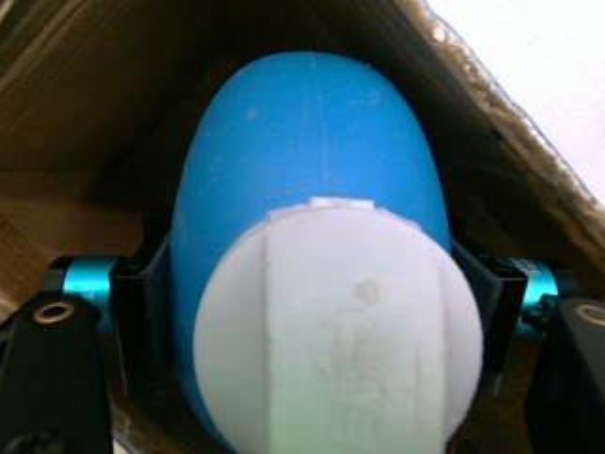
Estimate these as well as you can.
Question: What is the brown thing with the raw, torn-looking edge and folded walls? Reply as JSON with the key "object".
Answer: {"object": "cardboard box"}

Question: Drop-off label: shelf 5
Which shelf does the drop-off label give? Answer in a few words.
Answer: Shelf 5

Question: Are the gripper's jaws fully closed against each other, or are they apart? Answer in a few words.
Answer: Apart, partly open

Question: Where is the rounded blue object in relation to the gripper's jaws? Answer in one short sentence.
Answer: The rounded blue object is between the gripper's two jaws.

Question: what is distance of the white cap at (345, 331) to the camera
(Unit: inches) Number only.
Answer: 2.2

Question: How far is the spot at (155, 201) from me, looking through this camera, in inches? Number only.
Answer: 9.1

